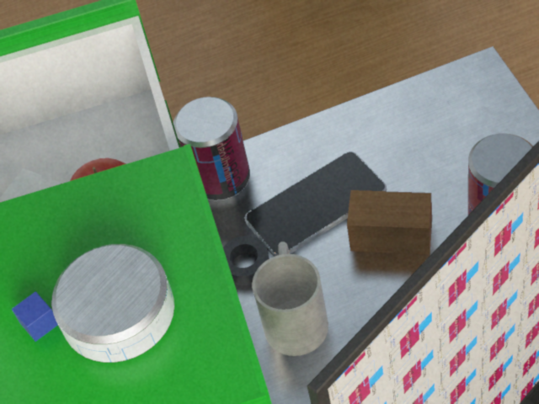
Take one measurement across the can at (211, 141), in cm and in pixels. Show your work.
Physical size ~ 12.5 cm
Edges: (199, 99), (229, 198)
Size in the image = sqrt((229 - 199)**2 + (198 - 99)**2) = 103 px
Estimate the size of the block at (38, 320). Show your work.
Physical size ~ 2.9 cm
Edges: (24, 300), (47, 331)
Size in the image = sqrt((47 - 24)**2 + (331 - 300)**2) = 39 px
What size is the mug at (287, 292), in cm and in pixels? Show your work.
Physical size ~ 11.5 cm
Edges: (277, 249), (303, 353)
Size in the image = sqrt((303 - 277)**2 + (353 - 249)**2) = 107 px
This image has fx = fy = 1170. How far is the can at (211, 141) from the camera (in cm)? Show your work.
Depth = focal length * physical size / size in the image = 1170 * 12.5 / 103 = 142.0 cm
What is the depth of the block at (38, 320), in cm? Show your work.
Depth = focal length * physical size / size in the image = 1170 * 2.9 / 39 = 87.0 cm
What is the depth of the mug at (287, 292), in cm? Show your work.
Depth = focal length * physical size / size in the image = 1170 * 11.5 / 107 = 125.7 cm
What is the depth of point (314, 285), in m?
1.248
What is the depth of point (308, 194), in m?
1.374
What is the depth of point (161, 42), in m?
2.514
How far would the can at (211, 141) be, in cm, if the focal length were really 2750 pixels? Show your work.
Depth = focal length * physical size / size in the image = 2750 * 12.5 / 103 = 333.7 cm
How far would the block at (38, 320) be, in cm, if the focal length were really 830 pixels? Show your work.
Depth = focal length * physical size / size in the image = 830 * 2.9 / 39 = 61.7 cm
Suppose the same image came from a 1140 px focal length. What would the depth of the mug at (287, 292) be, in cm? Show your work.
Depth = focal length * physical size / size in the image = 1140 * 11.5 / 107 = 122.5 cm
